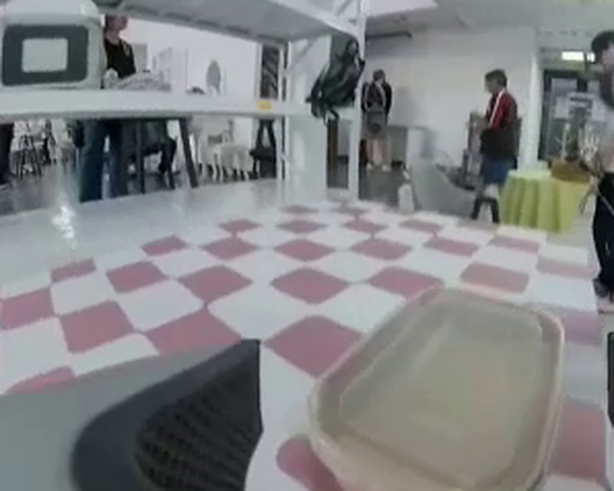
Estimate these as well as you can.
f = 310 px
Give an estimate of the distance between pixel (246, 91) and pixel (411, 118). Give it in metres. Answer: 2.92
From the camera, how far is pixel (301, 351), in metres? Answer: 0.28
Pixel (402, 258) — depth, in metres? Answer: 0.44
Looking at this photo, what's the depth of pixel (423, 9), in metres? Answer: 3.66
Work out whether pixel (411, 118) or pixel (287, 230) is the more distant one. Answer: pixel (411, 118)
